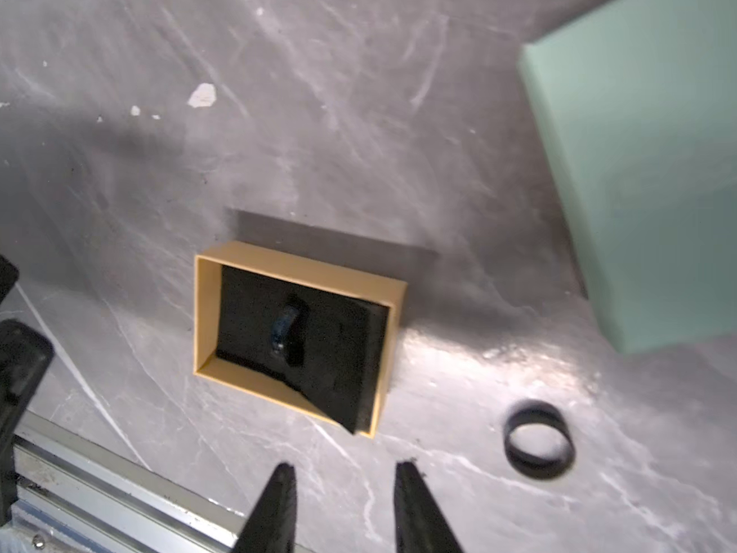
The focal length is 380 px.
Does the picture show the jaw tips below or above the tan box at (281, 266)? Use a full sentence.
In the picture, the jaw tips are below the tan box at (281, 266).
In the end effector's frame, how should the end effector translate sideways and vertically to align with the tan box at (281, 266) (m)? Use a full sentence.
To center the tan box at (281, 266) on the tool axis, the gripper moves 0.020 metres to the left and 0.024 metres up.
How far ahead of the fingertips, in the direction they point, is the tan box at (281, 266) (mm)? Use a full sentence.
For the fingertips to be even with the tan box at (281, 266), the arm must advance 66 millimetres.
